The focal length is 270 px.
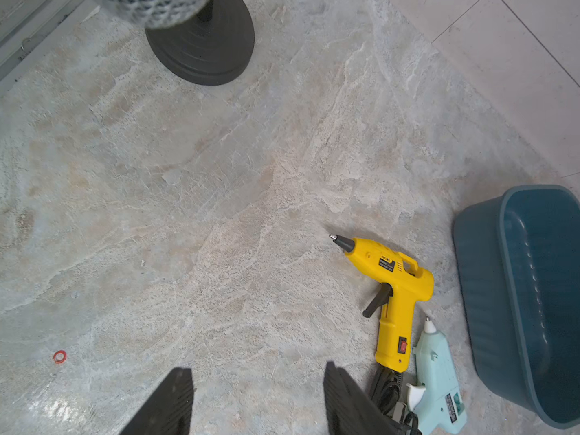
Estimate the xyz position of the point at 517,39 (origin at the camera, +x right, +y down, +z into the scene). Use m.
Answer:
(0.295, -0.219, 0.399)

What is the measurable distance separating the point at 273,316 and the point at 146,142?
0.648 ft

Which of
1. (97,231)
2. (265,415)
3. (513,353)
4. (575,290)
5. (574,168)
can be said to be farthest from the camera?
(574,168)

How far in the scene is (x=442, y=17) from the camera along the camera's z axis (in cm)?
41.1

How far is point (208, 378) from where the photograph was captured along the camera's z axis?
23.3 cm

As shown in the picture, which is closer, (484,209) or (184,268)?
(184,268)

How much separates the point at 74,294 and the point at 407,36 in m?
0.489

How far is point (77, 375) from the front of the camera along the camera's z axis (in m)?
0.195

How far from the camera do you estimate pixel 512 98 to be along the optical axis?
18.00 inches

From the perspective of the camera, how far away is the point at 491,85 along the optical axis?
454mm

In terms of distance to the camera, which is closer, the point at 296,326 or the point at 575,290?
the point at 296,326

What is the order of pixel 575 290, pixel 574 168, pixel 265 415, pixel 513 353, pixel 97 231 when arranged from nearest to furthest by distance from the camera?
pixel 97 231 < pixel 265 415 < pixel 513 353 < pixel 575 290 < pixel 574 168

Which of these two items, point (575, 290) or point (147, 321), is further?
point (575, 290)

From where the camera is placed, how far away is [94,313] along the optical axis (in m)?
0.206

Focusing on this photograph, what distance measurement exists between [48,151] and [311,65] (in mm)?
282

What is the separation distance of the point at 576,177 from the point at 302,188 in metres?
0.502

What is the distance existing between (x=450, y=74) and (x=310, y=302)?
373 mm

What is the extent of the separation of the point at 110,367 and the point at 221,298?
0.331 ft

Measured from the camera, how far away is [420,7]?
1.349 ft

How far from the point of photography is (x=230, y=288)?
25.3 cm

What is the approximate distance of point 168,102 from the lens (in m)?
0.257

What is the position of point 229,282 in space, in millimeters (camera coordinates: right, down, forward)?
(-59, 58, 254)

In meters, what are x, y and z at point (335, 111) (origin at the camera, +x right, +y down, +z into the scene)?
(0.051, -0.117, 0.335)
